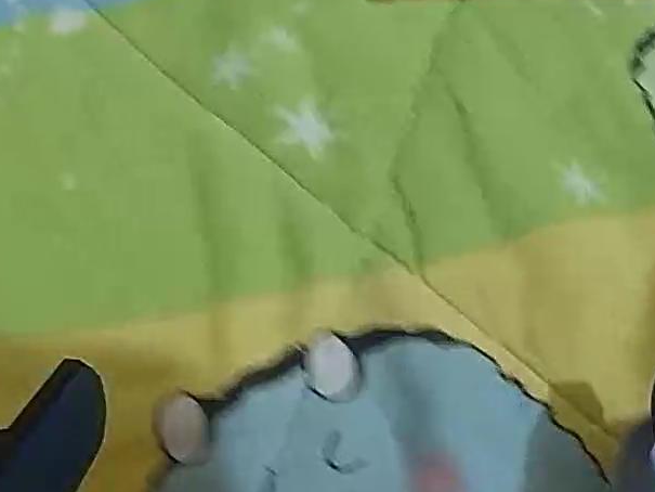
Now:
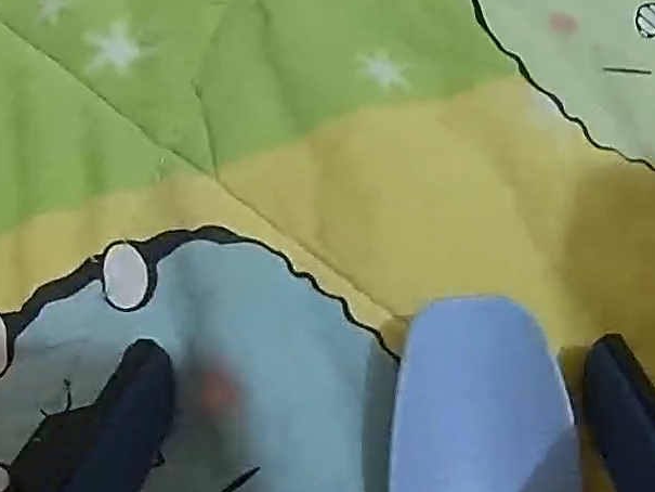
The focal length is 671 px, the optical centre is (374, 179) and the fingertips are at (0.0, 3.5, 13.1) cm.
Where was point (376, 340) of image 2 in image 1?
[578, 443]
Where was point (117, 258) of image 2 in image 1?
[323, 349]
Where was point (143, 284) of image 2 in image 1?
[351, 378]
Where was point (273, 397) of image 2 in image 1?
out of view
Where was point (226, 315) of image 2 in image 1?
[446, 416]
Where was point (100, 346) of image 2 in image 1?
[305, 436]
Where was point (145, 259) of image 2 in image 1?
[353, 353]
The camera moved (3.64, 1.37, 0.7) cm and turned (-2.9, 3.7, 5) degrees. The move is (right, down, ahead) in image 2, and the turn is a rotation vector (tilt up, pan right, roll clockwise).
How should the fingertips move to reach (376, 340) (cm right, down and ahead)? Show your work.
Same point in image 1: (578, 443)
Lens distortion: too large to triangulate
Estimated depth ~ 11.9 cm
Right of the camera = (x - centre x) * depth / focal length = (376 - 374) * 11.9 / 671 = 0.0 cm
Down from the camera = (y - centre y) * depth / focal length = (340 - 179) * 11.9 / 671 = 2.9 cm
Offset = (right, down, depth) - fingertips = (0.0, 2.9, 11.9) - (0.0, 3.5, 13.1) = (0.0, -0.6, -1.2) cm
Between the fingers? yes
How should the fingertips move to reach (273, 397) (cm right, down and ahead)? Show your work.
Same point in image 1: out of view, so can't triangulate
Estimated depth ~ 11.2 cm
Right of the camera ~ -1.8 cm
Down from the camera ~ 3.8 cm
Offset = (right, down, depth) - fingertips = (-1.8, 3.8, 11.2) - (0.0, 3.5, 13.1) = (-1.8, 0.3, -1.9) cm
Between the fingers? yes
